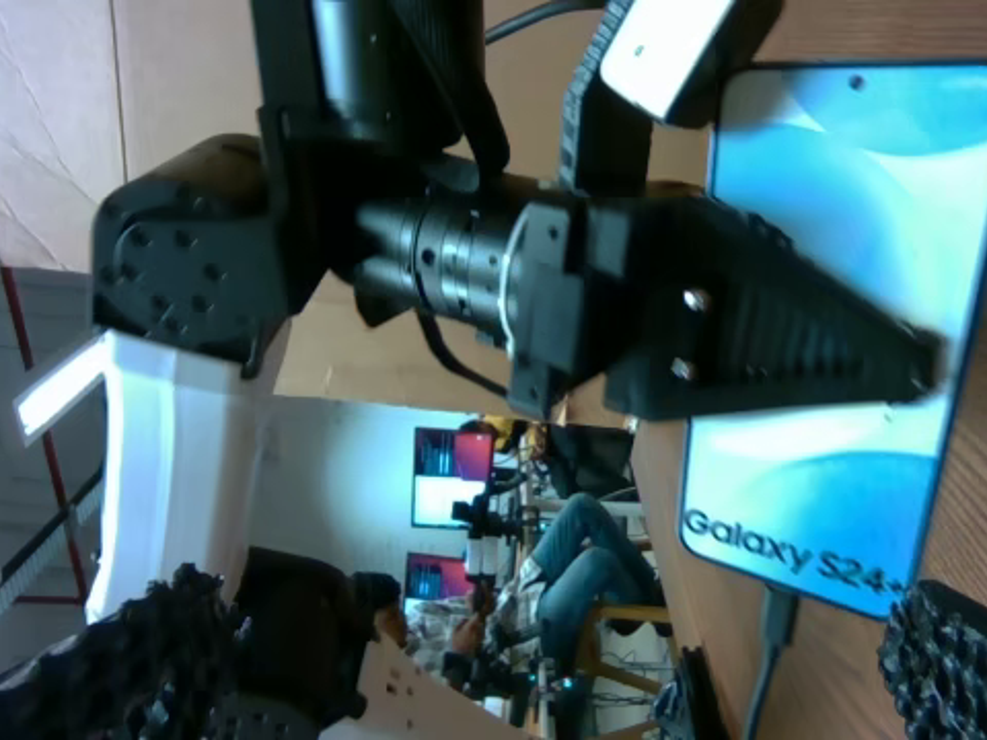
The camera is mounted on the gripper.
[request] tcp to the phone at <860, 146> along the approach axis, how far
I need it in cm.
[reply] 10.0 cm
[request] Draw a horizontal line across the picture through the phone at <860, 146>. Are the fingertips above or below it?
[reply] below
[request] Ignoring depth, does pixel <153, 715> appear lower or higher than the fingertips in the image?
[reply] lower
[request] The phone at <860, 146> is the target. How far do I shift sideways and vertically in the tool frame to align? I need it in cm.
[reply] 6.9 cm right and 5.3 cm up
